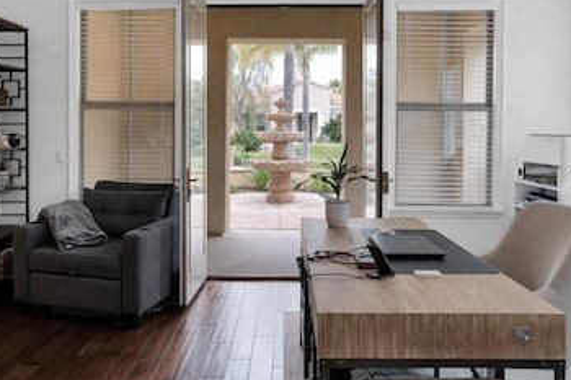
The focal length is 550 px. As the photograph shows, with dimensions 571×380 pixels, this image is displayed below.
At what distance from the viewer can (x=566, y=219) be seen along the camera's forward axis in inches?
95.2

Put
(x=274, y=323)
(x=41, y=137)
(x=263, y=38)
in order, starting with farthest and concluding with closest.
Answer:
(x=263, y=38) > (x=41, y=137) > (x=274, y=323)

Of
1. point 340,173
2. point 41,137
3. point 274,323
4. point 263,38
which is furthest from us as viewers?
point 263,38

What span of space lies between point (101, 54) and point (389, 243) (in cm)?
314

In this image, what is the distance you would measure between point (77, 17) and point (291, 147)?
694 cm

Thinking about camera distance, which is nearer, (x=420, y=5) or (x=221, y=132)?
(x=420, y=5)

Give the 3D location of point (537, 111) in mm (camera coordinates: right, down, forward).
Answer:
(2006, -632, 4391)

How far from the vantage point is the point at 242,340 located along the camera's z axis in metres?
3.49

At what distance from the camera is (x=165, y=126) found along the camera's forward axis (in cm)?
449

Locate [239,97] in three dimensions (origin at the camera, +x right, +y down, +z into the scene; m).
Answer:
(-1.16, -2.33, 13.55)

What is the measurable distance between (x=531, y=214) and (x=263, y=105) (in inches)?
455

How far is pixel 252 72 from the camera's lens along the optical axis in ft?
44.9

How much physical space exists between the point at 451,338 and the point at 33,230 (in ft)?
10.1

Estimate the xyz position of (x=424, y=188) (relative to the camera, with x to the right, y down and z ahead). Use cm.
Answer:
(113, -2, 451)

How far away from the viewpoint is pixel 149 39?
14.5 feet

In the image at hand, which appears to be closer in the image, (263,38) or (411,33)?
(411,33)

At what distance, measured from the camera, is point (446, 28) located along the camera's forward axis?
4.34 m

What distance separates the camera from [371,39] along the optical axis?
13.2 ft

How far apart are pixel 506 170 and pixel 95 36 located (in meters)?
3.50

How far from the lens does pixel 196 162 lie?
4252 millimetres

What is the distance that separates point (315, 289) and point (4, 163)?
3.44 metres

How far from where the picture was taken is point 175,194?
13.9 feet

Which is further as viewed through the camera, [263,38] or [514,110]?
[263,38]
